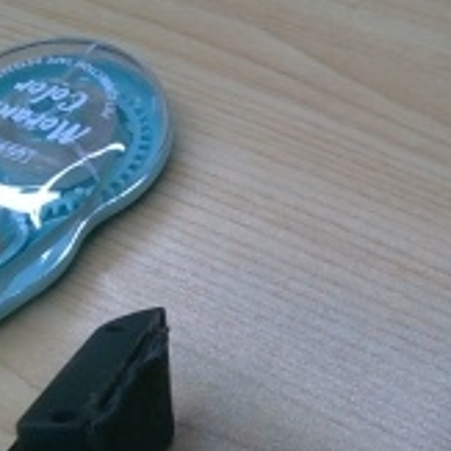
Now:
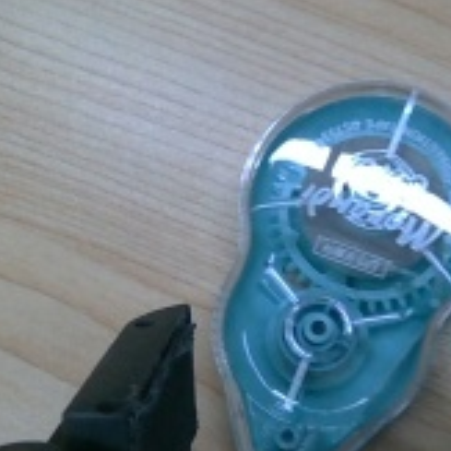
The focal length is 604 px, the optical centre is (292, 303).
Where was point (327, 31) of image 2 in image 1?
[71, 31]
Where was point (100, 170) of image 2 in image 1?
out of view
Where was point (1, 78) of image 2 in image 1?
out of view
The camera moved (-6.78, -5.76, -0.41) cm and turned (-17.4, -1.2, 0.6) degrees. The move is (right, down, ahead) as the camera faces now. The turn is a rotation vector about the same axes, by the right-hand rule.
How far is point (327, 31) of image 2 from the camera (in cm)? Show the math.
In image 1: (71, 31)
Lens distortion: small
Without the rotation = (71, 31) rotated by (17.4, 1.2, -0.6) degrees = (34, -227)
Shift in x = 34 - 327 = -293 px
Pixels from centre = 34 - 292 = -258 px
Depth = (focal length × move right - pixels from centre × move ahead) / shift = (604 × (-6.78) - (-258) × (-0.41)) / (-293) = (-4095.12 - 105.78) / (-293) = -4200.9 / (-293) = 14.3 cm
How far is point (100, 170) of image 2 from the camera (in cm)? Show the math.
In image 1: out of view, so can't triangulate
Depth by eye ≈ 13.4 cm
